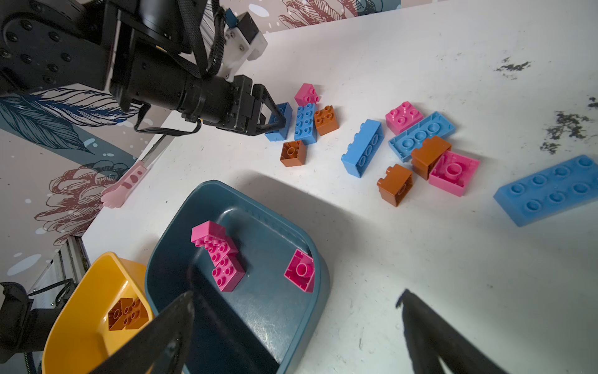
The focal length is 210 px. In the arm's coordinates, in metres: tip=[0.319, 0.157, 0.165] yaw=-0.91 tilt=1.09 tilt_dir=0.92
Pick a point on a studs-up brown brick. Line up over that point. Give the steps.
Studs-up brown brick: at (426, 155)
Spot straight below the gripper: (364, 314)
Error right in the picture ≈ 0.094 m
Error up in the picture ≈ 0.131 m
Picture right, in the arm's axes = (cos(yaw), sin(yaw)) = (cos(-0.91), sin(-0.91)) = (0.614, -0.790)
Picture up, in the arm's axes = (-sin(yaw), cos(yaw)) = (0.790, 0.614)
Move = error right × picture right + error up × picture up = 0.094 × (0.614, -0.790) + 0.131 × (0.790, 0.614) = (0.161, 0.006) m
New position = tip + move = (0.319, 0.157) + (0.161, 0.006) = (0.480, 0.163) m
Distance to move = √(0.161² + 0.006²) = 0.161 m
Lined up already (within 0.02 m)? 0.161 ≥ 0.02, so no
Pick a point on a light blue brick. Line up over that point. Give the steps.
Light blue brick: at (434, 125)
Spot straight below the gripper: (364, 314)
Error right in the picture ≈ 0.117 m
Error up in the picture ≈ 0.178 m
Picture right, in the arm's axes = (cos(yaw), sin(yaw)) = (cos(-0.91), sin(-0.91)) = (0.614, -0.790)
Picture up, in the arm's axes = (-sin(yaw), cos(yaw)) = (0.790, 0.614)
Move = error right × picture right + error up × picture up = 0.117 × (0.614, -0.790) + 0.178 × (0.790, 0.614) = (0.212, 0.017) m
New position = tip + move = (0.319, 0.157) + (0.212, 0.017) = (0.531, 0.174) m
Distance to move = √(0.212² + 0.017²) = 0.213 m
Lined up already (within 0.02 m)? 0.213 ≥ 0.02, so no
